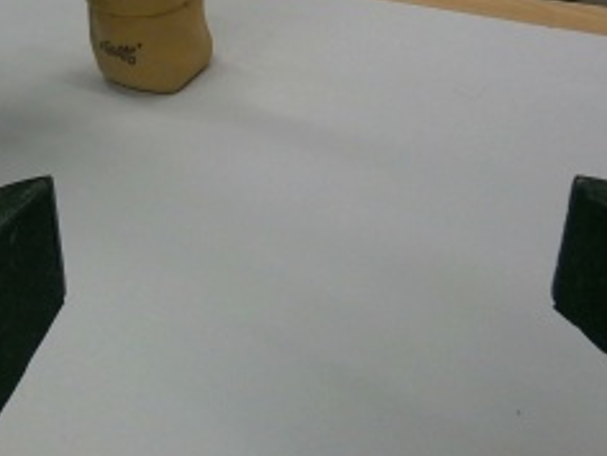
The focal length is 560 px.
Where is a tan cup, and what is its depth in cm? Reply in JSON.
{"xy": [152, 42], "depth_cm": 35.8}
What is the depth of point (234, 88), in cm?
38.2
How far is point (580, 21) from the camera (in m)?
0.44
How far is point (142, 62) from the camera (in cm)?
36.6
